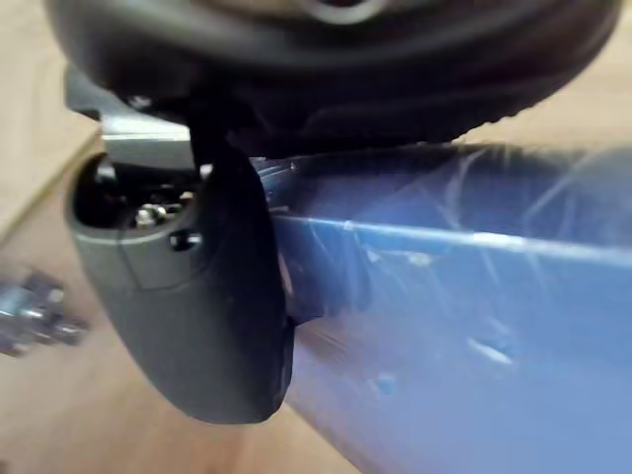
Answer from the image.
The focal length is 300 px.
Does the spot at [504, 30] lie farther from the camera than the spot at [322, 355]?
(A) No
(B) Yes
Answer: (A)
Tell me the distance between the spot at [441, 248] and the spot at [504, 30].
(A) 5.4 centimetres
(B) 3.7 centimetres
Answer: (B)
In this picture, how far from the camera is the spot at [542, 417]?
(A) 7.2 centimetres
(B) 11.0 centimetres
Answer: (A)
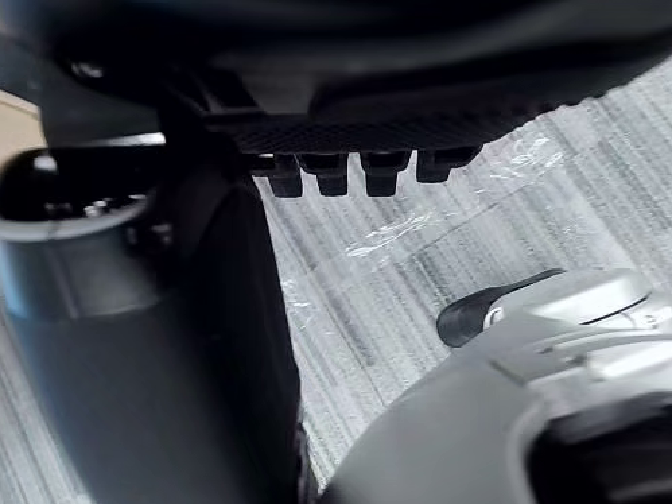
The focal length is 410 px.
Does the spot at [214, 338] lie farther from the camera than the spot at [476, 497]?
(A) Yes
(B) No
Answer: (B)
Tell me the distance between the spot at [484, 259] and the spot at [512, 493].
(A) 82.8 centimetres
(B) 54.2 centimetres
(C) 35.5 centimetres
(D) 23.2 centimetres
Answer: (B)
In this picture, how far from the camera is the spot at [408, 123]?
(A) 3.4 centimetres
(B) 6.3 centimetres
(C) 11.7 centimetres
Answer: (B)
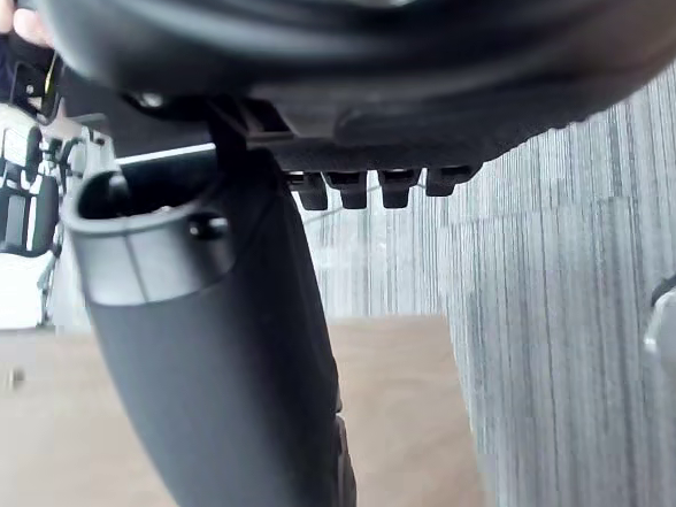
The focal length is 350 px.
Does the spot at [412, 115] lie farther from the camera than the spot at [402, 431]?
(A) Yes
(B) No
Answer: (B)
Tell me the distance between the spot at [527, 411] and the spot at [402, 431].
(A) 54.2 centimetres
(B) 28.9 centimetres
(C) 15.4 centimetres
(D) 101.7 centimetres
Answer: (B)
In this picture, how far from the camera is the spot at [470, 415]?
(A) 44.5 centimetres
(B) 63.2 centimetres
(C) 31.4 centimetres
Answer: (B)
